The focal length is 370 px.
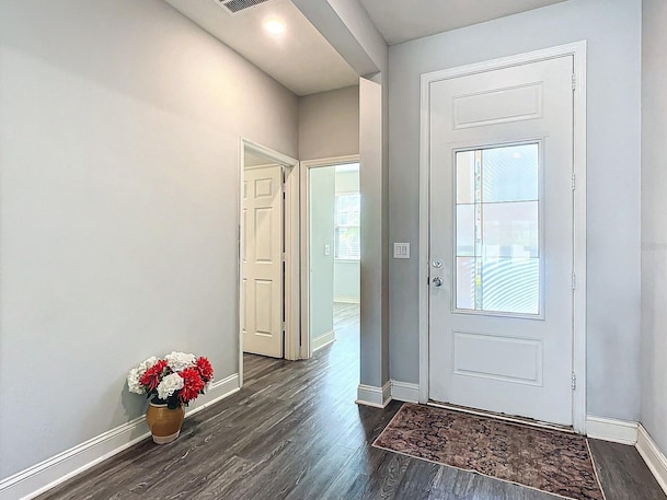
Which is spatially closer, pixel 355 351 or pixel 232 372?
pixel 232 372

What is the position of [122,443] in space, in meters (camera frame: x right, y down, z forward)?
(-1.26, 1.16, 2.21)

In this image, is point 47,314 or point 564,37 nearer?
point 47,314

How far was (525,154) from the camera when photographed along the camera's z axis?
8.43 ft

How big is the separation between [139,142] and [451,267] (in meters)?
2.31

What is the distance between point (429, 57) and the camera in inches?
113

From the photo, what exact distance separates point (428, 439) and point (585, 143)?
214 cm

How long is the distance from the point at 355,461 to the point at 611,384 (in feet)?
5.47

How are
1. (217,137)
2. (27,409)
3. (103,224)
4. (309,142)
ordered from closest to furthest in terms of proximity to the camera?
(27,409), (103,224), (217,137), (309,142)

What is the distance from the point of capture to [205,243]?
283 centimetres

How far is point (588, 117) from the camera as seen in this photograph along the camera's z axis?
7.82 ft

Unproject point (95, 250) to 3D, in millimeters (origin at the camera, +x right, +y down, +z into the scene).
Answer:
(-1335, 0, 2069)

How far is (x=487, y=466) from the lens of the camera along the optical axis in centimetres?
206

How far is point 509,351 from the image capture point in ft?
8.60

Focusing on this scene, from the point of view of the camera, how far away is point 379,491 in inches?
72.9

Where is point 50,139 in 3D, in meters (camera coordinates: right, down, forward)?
(-1.43, -0.56, 1.86)

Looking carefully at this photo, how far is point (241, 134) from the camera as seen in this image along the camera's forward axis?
10.4 ft

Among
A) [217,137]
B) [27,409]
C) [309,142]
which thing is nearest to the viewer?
[27,409]

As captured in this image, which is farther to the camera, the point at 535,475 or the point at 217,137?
the point at 217,137

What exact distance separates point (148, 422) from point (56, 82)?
1.98 meters

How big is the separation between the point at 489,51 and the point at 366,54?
2.96ft

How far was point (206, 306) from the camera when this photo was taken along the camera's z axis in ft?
9.36

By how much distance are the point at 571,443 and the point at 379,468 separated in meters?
1.23
